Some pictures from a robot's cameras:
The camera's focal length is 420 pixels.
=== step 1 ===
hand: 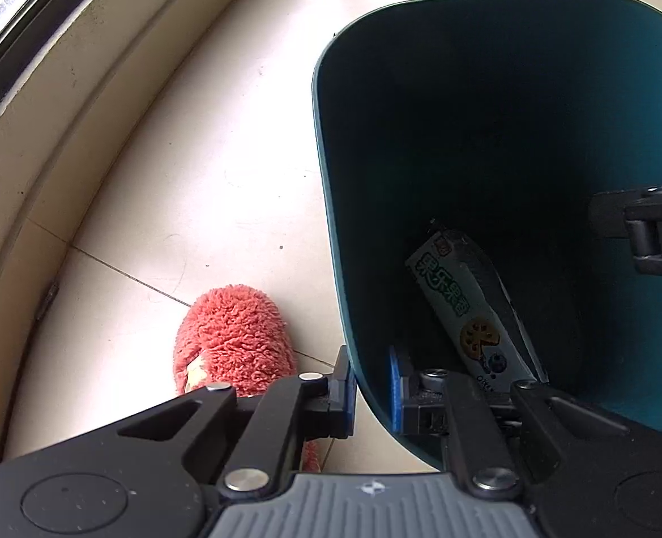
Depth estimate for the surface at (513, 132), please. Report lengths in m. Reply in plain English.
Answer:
0.263 m from the camera.
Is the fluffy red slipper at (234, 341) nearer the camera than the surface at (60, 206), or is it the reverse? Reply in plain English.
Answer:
Closer: the fluffy red slipper at (234, 341)
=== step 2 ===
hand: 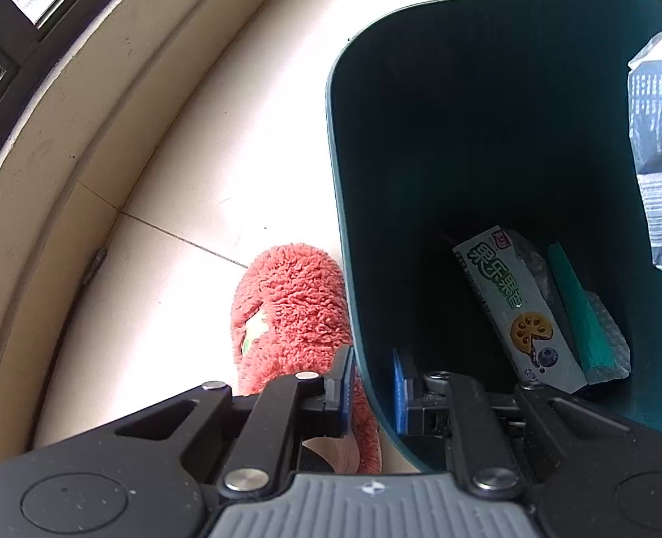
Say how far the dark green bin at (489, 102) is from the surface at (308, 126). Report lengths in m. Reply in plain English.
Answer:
Roughly 0.345 m.
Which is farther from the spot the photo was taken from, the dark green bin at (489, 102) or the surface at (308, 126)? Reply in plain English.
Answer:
I'd go with the surface at (308, 126).
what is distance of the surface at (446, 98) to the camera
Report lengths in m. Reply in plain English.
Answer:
Estimated at 0.219 m.
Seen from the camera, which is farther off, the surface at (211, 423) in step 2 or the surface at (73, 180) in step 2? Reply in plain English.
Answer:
The surface at (73, 180) in step 2, I'd say.
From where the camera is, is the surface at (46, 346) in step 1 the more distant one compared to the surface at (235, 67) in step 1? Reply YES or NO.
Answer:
NO
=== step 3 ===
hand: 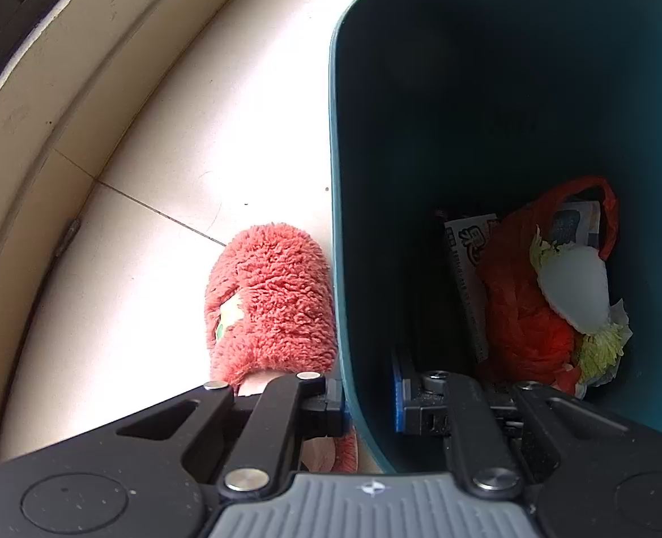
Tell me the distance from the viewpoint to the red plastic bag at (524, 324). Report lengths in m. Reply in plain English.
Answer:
About 0.293 m.
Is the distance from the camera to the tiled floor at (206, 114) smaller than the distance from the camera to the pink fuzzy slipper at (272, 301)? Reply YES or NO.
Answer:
NO
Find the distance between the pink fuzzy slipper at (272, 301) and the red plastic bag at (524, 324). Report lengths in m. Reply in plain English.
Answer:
Best guess: 0.192 m.
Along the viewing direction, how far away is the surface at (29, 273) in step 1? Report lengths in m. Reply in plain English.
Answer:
It's 0.484 m away.
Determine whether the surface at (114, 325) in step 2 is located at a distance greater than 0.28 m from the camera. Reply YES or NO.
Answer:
YES
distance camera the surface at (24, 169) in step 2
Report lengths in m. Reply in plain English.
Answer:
It's 0.415 m away.
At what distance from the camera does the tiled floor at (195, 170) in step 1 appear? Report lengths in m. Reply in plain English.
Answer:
I'd say 0.539 m.
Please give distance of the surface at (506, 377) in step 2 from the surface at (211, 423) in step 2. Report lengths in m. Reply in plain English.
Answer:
Roughly 0.311 m in a straight line.
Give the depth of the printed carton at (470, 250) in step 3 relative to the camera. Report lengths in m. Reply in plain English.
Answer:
About 0.331 m.
